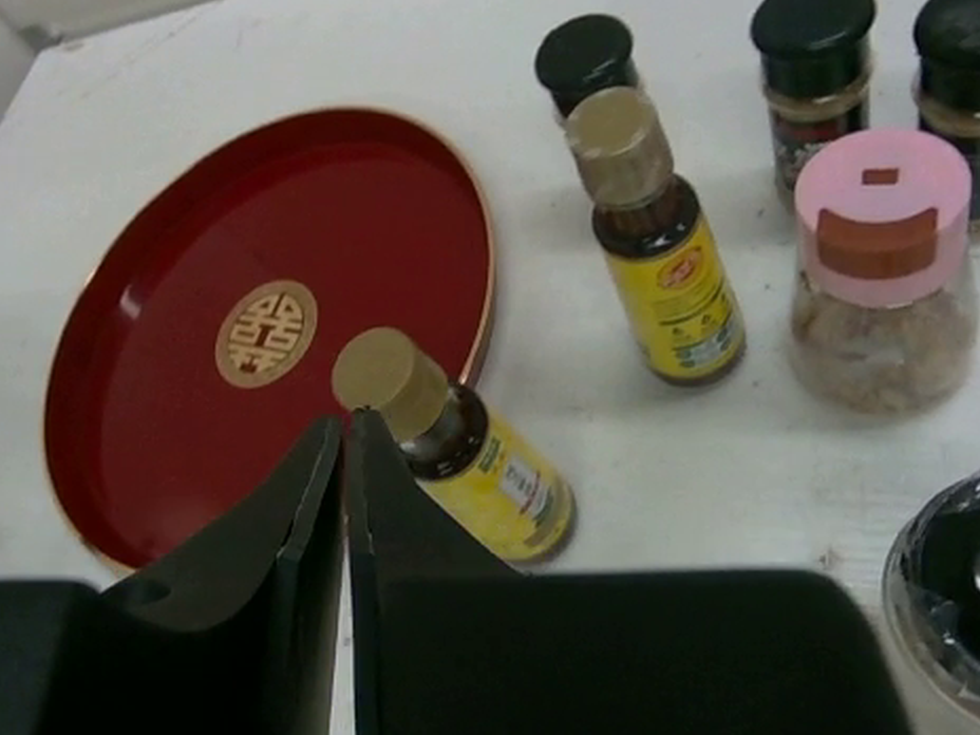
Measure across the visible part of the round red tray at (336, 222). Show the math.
Real span ≈ 29.9 cm
Edge pixels: (45, 434), (478, 187)
Span in pixels = sqrt((478 - 45)^2 + (434 - 187)^2) = 498 px
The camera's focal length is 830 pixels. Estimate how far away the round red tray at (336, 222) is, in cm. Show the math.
Distance from the camera = focal length * real span / span in pixels = 830 * 29.9 / 498 = 49.8 cm
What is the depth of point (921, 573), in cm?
19.3
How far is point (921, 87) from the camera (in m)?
0.287
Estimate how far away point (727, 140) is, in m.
0.409
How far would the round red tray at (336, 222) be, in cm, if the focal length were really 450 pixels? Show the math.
Distance from the camera = focal length * real span / span in pixels = 450 * 29.9 / 498 = 27.0 cm
